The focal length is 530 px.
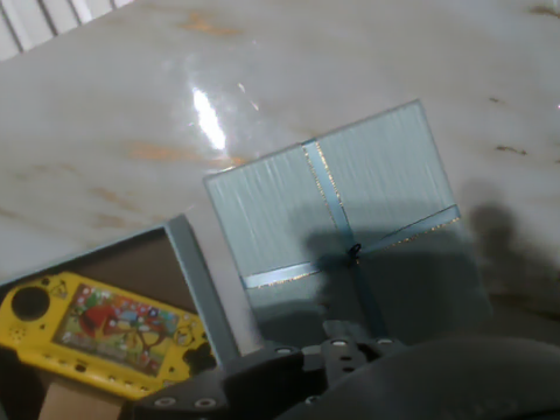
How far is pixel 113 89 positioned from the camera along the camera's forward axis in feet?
1.195

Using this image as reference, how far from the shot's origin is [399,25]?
14.60 inches

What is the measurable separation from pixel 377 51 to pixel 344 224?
0.124 meters

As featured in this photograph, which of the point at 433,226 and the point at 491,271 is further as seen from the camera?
the point at 491,271

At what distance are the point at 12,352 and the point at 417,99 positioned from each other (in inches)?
12.39

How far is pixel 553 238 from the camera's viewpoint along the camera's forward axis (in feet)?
1.276

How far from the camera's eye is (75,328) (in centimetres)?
34.8

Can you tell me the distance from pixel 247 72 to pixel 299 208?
0.103 meters

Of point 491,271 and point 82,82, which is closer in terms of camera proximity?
point 82,82

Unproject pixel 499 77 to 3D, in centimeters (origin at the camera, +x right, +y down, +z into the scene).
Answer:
(15.3, -9.2, 37.8)

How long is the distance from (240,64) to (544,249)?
0.252 metres

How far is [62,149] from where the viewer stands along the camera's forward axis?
0.366 meters

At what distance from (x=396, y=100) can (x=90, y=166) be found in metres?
0.220

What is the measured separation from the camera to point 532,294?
0.392 m

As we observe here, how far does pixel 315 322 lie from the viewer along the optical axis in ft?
1.165

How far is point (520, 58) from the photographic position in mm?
377

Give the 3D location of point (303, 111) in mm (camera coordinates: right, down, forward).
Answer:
(17, -69, 372)

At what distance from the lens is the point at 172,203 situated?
0.373 metres

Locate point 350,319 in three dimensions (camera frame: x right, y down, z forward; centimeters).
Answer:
(4.7, 7.3, 35.4)

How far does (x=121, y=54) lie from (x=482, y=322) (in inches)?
12.56
